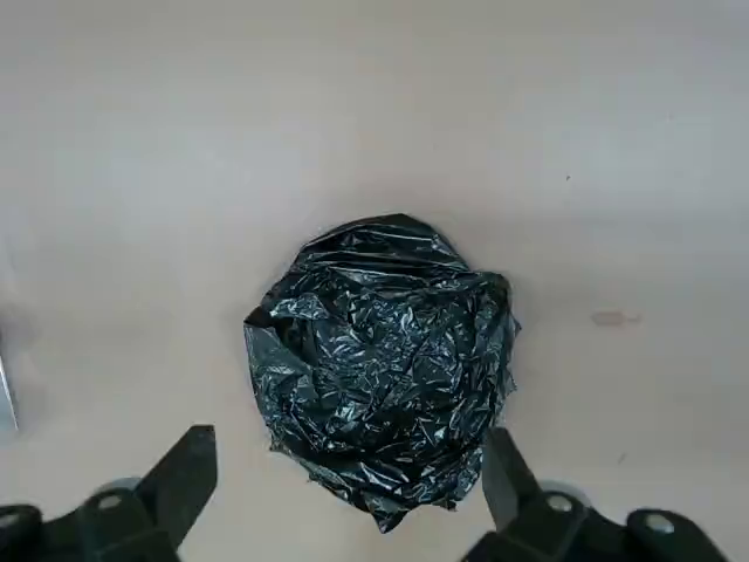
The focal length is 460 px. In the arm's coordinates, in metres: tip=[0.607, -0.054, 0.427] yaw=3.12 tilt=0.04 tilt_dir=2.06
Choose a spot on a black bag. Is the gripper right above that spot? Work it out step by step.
Black bag: pixel (380, 340)
Where the gripper would land: (368, 277)
Gap right in the picture ~ 0.015 m
Gap up in the picture ~ -0.083 m
Picture right, in the arm's axes = (cos(yaw), sin(yaw)) = (cos(3.12), sin(3.12)) = (-1.000, 0.022)
Picture up, in the arm's axes = (-sin(yaw), cos(yaw)) = (-0.022, -1.000)
Move = gap right * picture right + gap up * picture up = 0.015 * (-1.000, 0.022) + (-0.083) * (-0.022, -1.000) = (-0.013, 0.083) m
Target = tip + move = (0.607, -0.054) + (-0.013, 0.083) = (0.594, 0.029) m
Distance to move = sqrt((-0.013)**2 + 0.083**2) = 0.084 m
Lined up (within 0.02 m)? 0.084 >= 0.02, so no
